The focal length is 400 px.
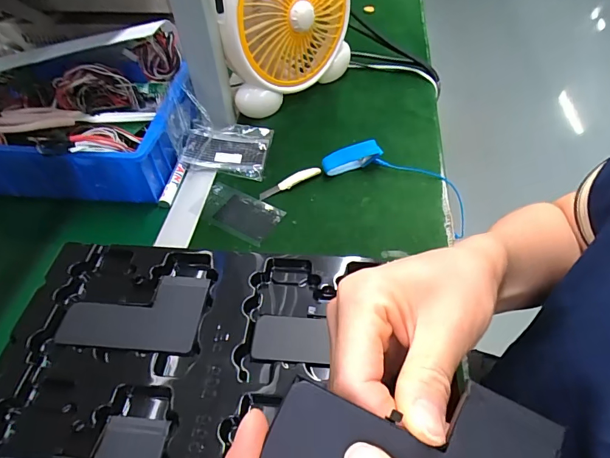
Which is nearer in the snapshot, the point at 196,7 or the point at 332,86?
the point at 196,7

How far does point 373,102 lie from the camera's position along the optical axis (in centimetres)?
62.5

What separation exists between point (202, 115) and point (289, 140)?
12.2 cm

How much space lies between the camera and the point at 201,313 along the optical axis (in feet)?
0.928

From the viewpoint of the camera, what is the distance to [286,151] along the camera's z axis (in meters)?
0.552

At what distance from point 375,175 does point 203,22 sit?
0.279 metres

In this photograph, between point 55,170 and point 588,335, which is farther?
point 55,170

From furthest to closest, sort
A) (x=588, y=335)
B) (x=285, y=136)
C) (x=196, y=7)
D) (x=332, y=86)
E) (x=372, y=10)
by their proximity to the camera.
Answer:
(x=372, y=10), (x=332, y=86), (x=285, y=136), (x=196, y=7), (x=588, y=335)

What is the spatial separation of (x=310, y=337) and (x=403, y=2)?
0.861 m

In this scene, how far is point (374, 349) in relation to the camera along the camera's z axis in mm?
163

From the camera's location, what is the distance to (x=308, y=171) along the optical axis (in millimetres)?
520

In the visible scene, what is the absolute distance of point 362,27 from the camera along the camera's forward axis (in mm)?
654

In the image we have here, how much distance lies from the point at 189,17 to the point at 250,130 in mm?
157

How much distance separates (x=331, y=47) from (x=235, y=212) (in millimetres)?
309

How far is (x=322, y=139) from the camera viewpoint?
578mm

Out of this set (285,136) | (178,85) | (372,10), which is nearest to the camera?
(178,85)

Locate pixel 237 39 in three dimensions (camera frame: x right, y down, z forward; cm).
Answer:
(-8.5, -23.8, 50.8)

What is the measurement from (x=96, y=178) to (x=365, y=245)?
32.7 cm

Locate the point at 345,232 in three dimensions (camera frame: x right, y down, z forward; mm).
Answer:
(46, 5, 467)

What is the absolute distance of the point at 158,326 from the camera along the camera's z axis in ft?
0.915

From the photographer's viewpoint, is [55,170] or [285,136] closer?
[55,170]

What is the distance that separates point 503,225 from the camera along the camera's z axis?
0.338 m

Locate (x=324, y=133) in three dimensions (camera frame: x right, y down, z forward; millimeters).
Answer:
(28, -138, 584)
